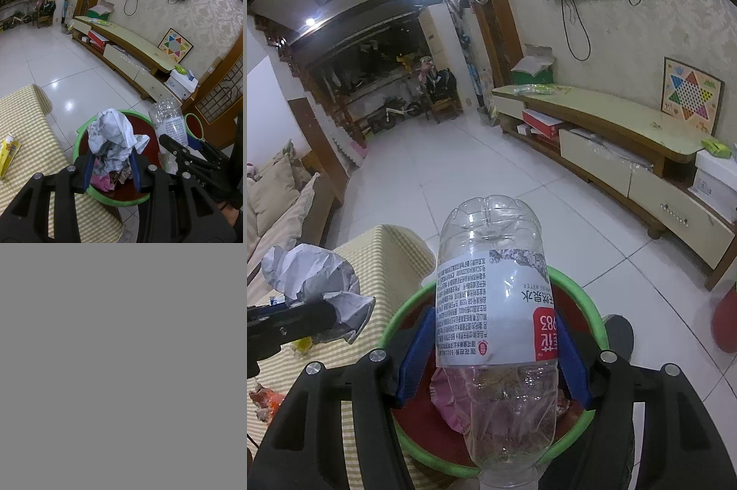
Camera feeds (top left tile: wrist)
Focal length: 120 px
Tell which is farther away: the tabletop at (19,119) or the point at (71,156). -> the point at (71,156)
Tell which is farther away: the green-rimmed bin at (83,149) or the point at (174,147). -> the green-rimmed bin at (83,149)
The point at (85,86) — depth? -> 95.1 cm
